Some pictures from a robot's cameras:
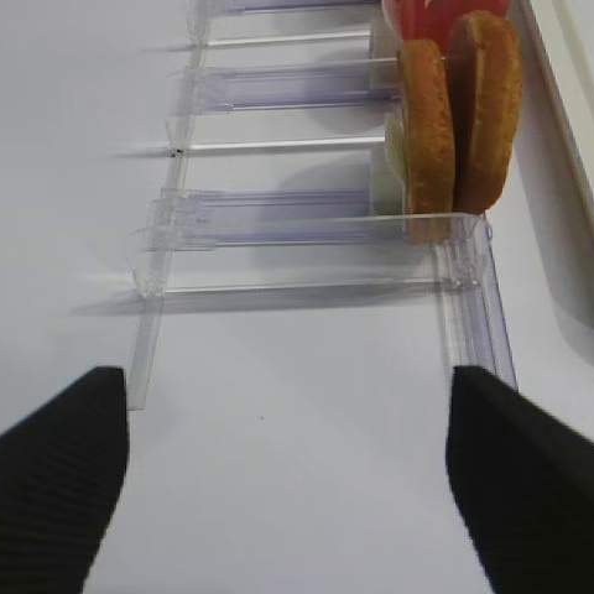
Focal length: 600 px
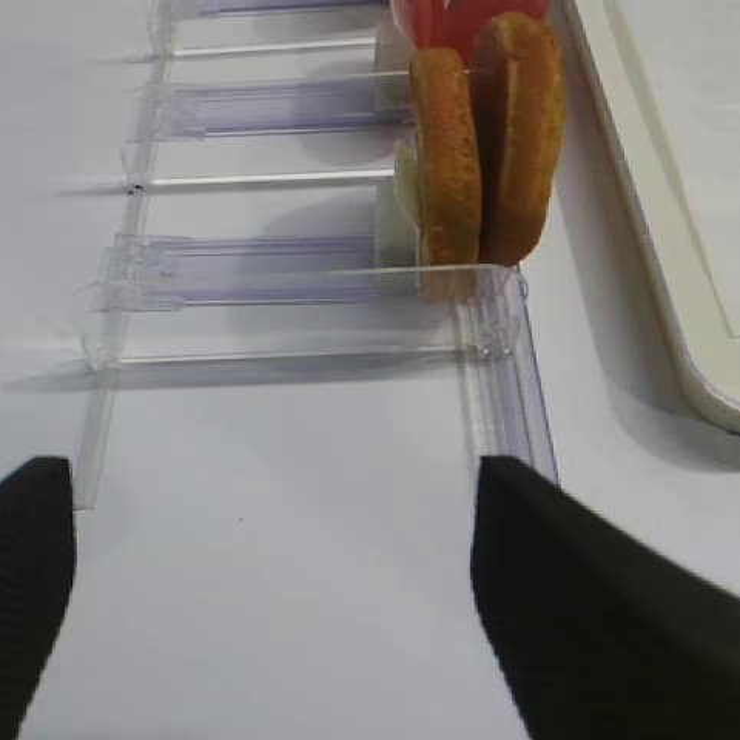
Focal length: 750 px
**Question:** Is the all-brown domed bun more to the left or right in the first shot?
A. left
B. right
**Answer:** B.

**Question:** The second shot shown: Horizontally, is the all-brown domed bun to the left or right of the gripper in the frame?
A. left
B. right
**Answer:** B.

